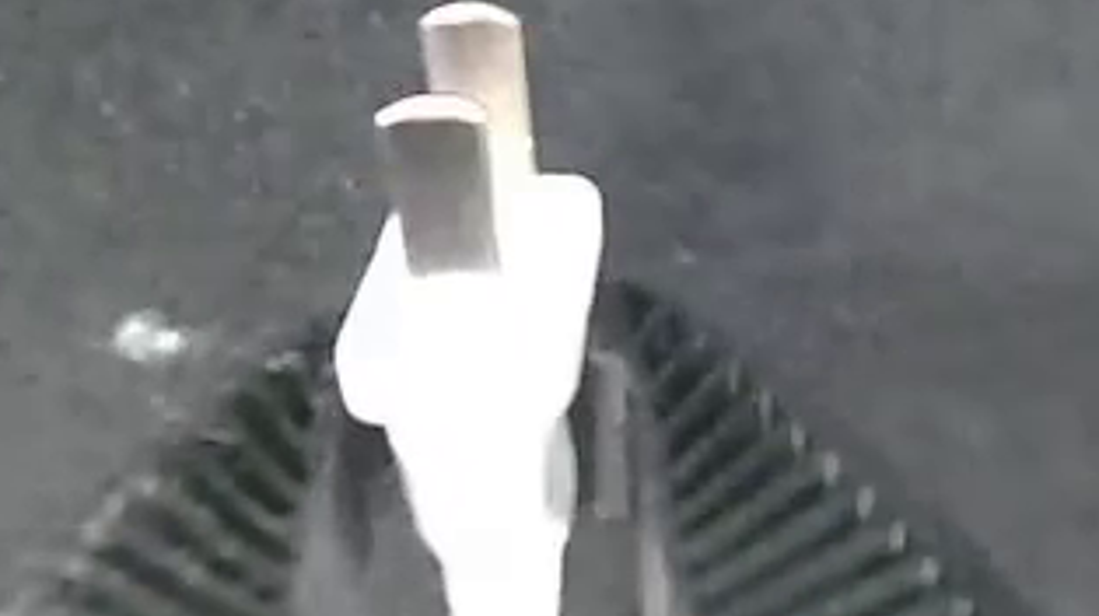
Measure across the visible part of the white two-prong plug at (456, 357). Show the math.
Physical span ~ 1.8 cm
Edge pixels: (341, 346), (581, 369)
Apparent span = sqrt((581 - 341)**2 + (369 - 346)**2) = 241 px
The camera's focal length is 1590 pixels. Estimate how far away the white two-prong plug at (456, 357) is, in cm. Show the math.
Distance = focal length * physical span / apparent span = 1590 * 1.8 / 241 = 11.9 cm
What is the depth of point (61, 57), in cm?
13.1
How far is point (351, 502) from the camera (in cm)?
10.7
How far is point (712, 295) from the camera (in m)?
0.141
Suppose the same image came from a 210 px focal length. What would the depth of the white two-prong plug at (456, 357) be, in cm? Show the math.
Distance = focal length * physical span / apparent span = 210 * 1.8 / 241 = 1.6 cm
